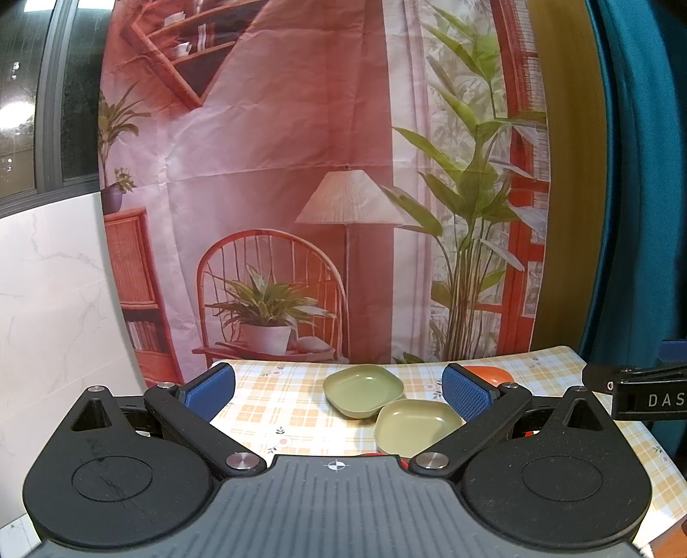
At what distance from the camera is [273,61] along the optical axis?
1.825ft

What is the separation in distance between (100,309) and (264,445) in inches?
30.54

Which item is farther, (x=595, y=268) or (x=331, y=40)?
(x=595, y=268)

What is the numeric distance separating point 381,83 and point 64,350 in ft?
3.720

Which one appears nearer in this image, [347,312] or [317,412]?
[317,412]

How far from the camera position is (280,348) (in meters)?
0.788

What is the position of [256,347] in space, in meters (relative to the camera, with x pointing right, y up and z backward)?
(-0.206, -0.152, -0.796)

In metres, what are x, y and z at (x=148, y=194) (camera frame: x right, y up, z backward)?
(-0.476, 0.236, -0.686)

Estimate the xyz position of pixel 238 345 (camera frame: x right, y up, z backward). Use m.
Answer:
(-0.257, -0.148, -0.802)

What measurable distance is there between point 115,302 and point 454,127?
3.599ft

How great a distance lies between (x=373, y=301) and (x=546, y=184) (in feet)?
1.595

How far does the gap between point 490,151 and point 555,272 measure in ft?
1.095

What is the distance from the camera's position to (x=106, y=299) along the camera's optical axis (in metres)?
0.855

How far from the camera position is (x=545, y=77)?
0.491 m

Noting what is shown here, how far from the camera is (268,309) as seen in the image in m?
0.756

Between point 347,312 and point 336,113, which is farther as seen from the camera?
point 347,312

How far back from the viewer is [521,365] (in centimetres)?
61.8

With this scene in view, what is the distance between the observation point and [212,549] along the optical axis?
34mm

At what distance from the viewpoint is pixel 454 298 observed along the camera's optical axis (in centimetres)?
69.4

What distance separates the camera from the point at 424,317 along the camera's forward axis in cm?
72.0

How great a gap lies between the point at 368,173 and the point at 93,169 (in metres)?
0.882
